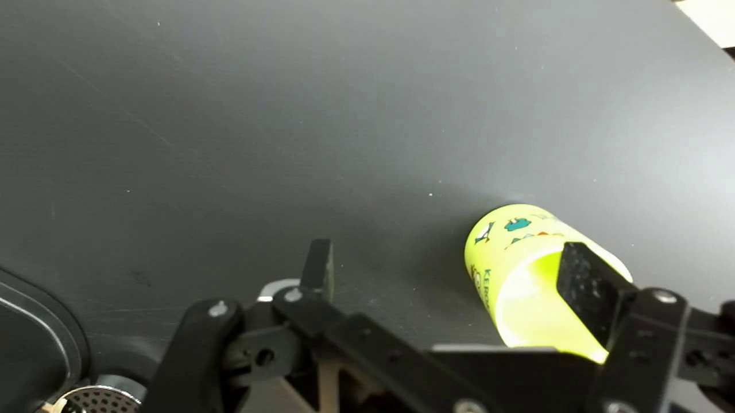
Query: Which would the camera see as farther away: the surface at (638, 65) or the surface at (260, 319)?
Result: the surface at (638, 65)
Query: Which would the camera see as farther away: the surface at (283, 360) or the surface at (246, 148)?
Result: the surface at (246, 148)
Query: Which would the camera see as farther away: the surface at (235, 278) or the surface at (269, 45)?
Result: the surface at (235, 278)
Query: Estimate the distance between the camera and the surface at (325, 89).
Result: ~31.8 cm
